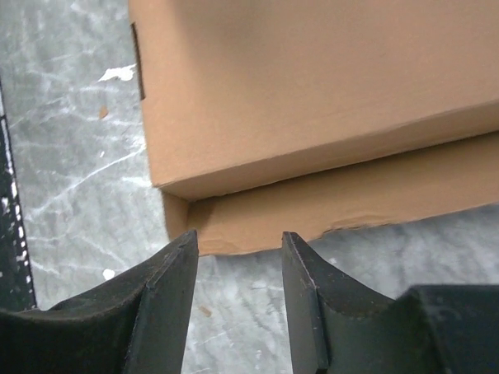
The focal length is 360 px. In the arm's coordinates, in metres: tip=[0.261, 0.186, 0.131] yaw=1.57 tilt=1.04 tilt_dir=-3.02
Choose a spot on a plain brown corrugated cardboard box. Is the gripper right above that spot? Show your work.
Plain brown corrugated cardboard box: at (297, 88)
Where the gripper would land: (274, 245)
Gap right in the image ≈ 0.020 m
Gap up in the image ≈ 0.092 m
Image right, in the arm's axes = (cos(yaw), sin(yaw)) = (cos(1.57), sin(1.57)) = (0.001, 1.000)
Image up, in the arm's axes = (-sin(yaw), cos(yaw)) = (-1.000, 0.001)
Move = gap right × image right + gap up × image up = 0.020 × (0.001, 1.000) + 0.092 × (-1.000, 0.001) = (-0.092, 0.020) m
New position = tip + move = (0.261, 0.186) + (-0.092, 0.020) = (0.169, 0.206) m
Distance to move = √((-0.092)² + 0.020²) = 0.094 m
Lined up (within 0.02 m)? 0.094 ≥ 0.02, so no
